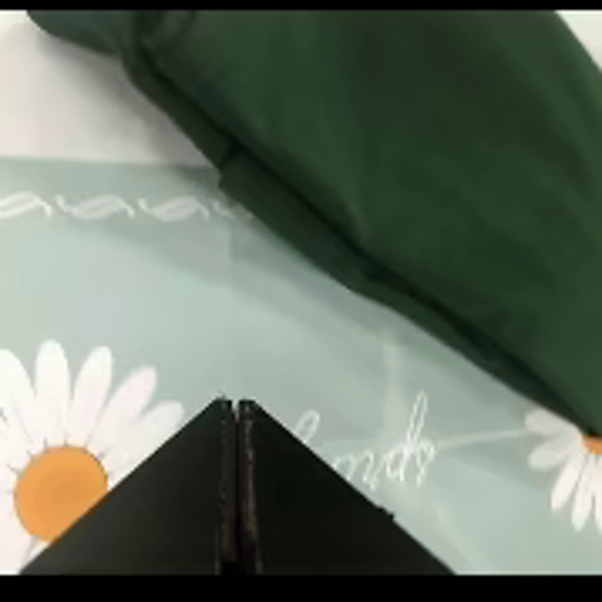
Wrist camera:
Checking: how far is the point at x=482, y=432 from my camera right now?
0.431m
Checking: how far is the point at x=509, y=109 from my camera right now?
0.405m
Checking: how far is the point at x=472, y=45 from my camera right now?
0.392m
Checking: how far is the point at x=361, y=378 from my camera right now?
0.394m
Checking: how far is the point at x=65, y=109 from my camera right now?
0.326m
